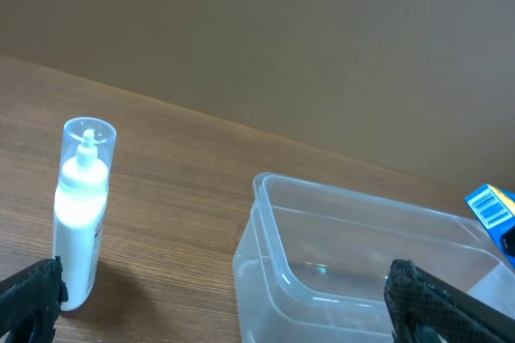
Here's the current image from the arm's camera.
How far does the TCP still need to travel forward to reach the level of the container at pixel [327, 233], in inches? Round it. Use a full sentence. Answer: The container at pixel [327, 233] lies ahead of the gripper tips, along the gripper axis, by 8 in.
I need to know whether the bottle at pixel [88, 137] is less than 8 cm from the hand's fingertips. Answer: No
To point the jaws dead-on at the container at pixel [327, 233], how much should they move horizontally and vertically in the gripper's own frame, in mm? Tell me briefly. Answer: Shift 104 mm to the right and 150 mm down.
